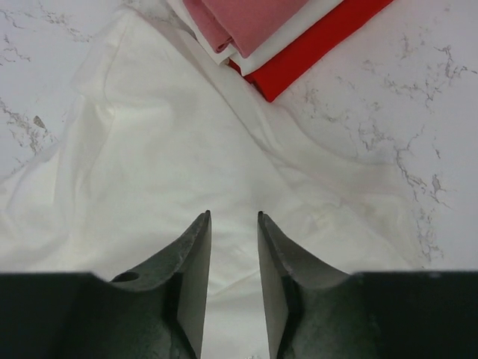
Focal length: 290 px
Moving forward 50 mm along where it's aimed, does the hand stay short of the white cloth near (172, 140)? Yes
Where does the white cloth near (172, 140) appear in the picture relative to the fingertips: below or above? Above
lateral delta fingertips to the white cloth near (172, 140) Left: 5.1 cm
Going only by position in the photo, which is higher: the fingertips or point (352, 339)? The fingertips
